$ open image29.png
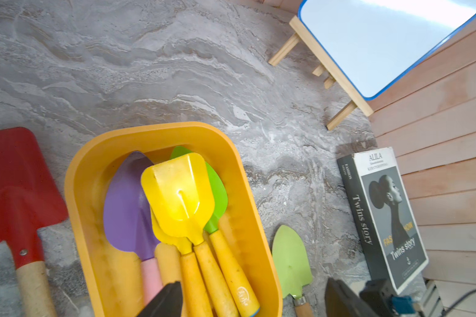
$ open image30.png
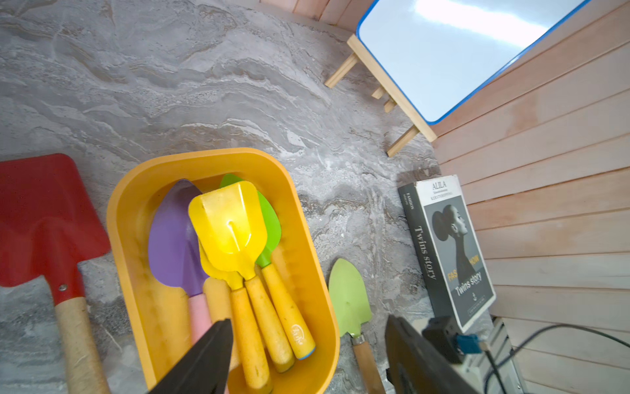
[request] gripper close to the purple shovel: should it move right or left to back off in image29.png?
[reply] right
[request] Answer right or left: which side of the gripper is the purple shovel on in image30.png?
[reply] left
